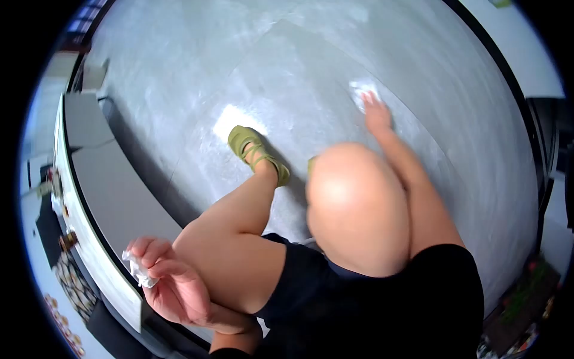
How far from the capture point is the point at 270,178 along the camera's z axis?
0.483m

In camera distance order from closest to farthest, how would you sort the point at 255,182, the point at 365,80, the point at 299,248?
the point at 299,248 < the point at 255,182 < the point at 365,80

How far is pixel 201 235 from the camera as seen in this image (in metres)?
0.229

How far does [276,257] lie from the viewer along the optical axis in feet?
0.953

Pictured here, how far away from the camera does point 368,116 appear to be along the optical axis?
468 millimetres

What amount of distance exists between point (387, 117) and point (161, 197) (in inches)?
37.57

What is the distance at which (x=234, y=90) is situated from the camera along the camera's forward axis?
553 millimetres

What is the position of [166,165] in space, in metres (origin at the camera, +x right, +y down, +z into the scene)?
(-0.585, -0.091, 0.640)

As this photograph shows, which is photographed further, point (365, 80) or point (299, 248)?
point (365, 80)

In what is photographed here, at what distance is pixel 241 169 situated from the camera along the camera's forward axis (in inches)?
24.28

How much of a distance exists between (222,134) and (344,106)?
1.404 feet

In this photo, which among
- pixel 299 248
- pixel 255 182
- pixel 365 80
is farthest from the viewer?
pixel 365 80

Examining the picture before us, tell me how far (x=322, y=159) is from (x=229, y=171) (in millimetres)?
504

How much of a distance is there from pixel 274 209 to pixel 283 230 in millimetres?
89

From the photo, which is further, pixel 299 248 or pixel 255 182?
pixel 255 182

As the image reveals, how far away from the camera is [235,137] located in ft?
1.745

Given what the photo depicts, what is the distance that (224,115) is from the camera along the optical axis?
581 mm

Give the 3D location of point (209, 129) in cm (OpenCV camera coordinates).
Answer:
(-33.3, -20.8, 59.1)

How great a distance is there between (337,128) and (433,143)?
376 mm

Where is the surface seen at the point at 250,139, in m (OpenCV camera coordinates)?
(-0.151, -0.143, 0.535)

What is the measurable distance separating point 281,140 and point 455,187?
72.5 centimetres

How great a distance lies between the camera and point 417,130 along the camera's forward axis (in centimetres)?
52.8
